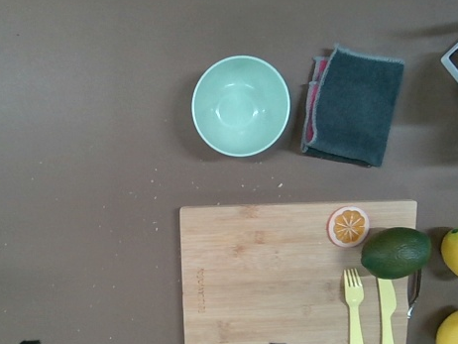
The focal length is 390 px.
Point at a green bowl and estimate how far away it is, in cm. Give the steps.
Pixel: (242, 94)
Opposite edges: (240, 56), (240, 156)
Span in pixels = 156 - 56 = 100 px
Physical span: about 12.0 cm
Depth = focal length * physical span / span in pixels = 390 * 12.0 / 100 = 46.8 cm
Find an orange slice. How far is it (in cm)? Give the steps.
Pixel: (347, 226)
Opposite edges: (327, 227), (369, 227)
Span in pixels = 369 - 327 = 42 px
Physical span: about 5.7 cm
Depth = focal length * physical span / span in pixels = 390 * 5.7 / 42 = 52.9 cm
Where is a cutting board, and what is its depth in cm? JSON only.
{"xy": [262, 265], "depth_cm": 54.2}
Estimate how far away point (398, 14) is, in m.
0.495
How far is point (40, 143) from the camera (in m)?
0.531
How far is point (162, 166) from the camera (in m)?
0.534
